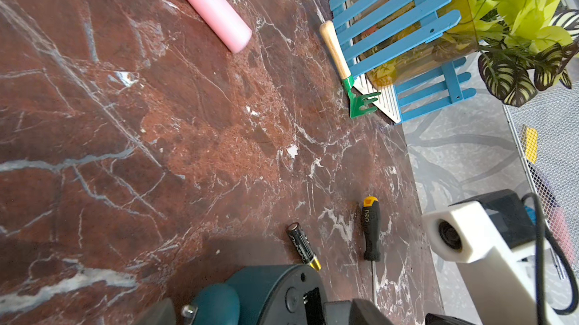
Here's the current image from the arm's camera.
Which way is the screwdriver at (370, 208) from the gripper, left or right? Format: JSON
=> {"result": "right"}
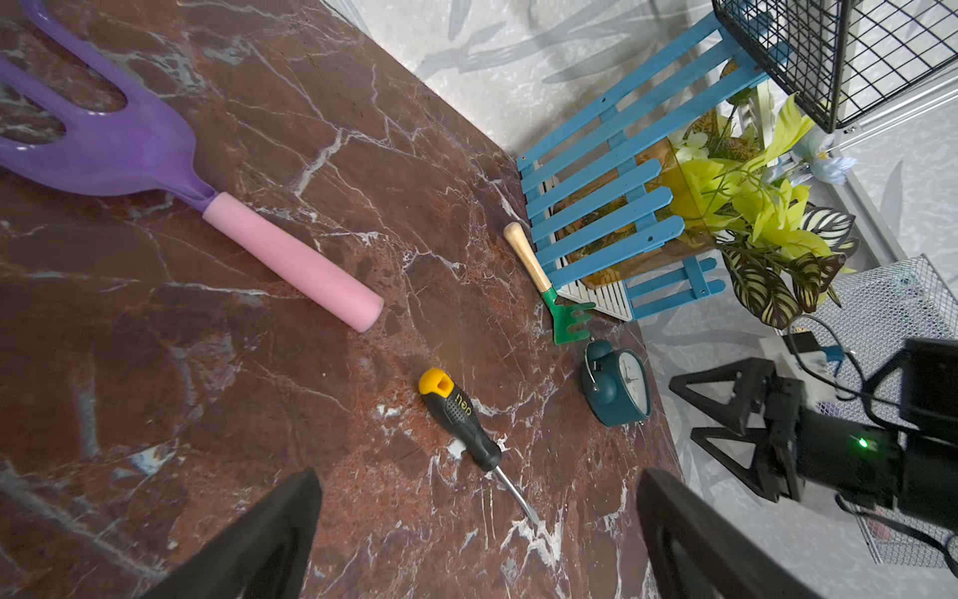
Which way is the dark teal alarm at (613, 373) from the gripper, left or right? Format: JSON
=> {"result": "right"}
